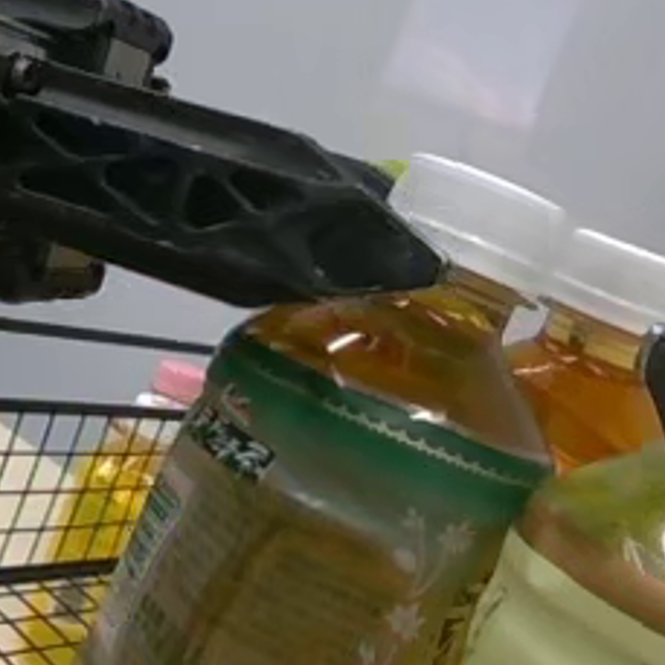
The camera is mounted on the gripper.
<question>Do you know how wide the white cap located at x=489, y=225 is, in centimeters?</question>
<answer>1.6</answer>
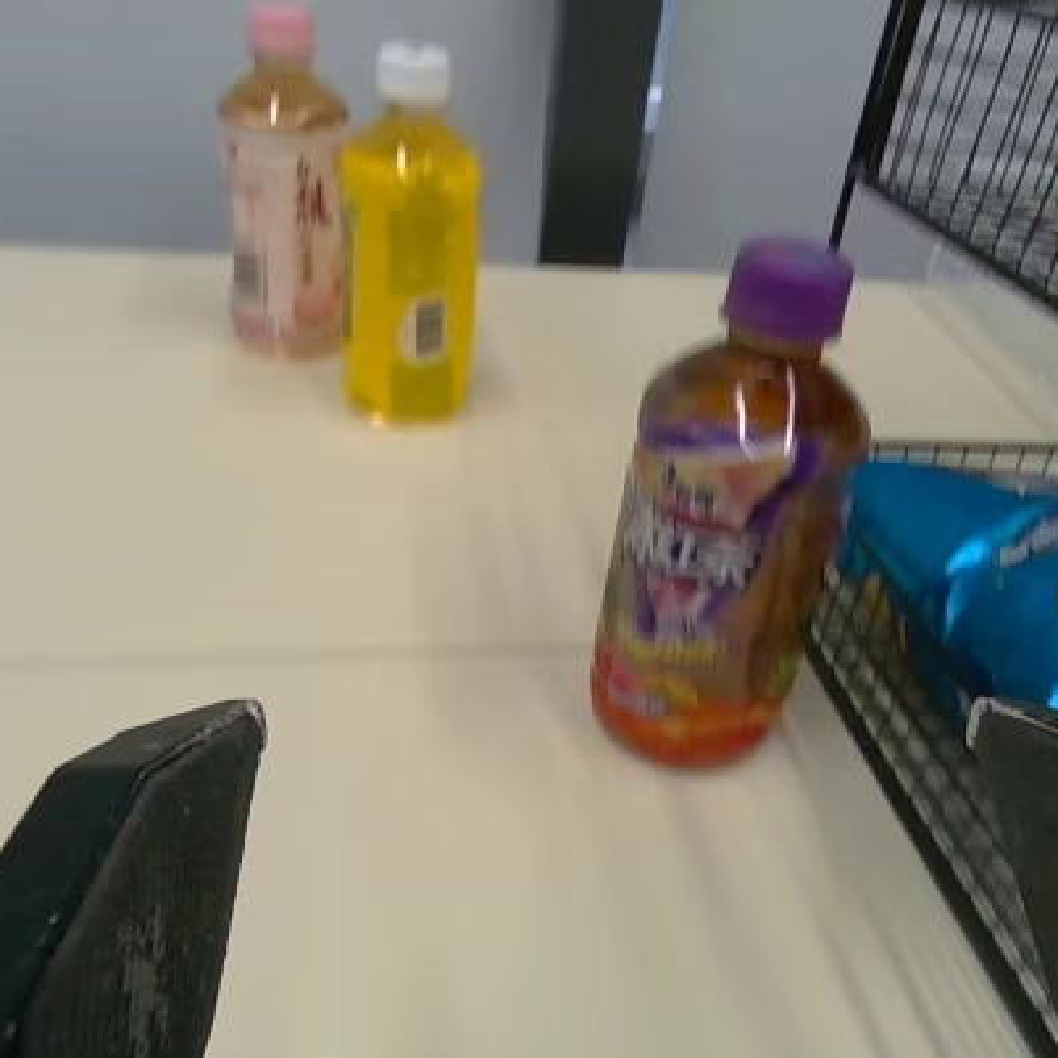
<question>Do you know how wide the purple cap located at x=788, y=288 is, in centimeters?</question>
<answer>2.8</answer>
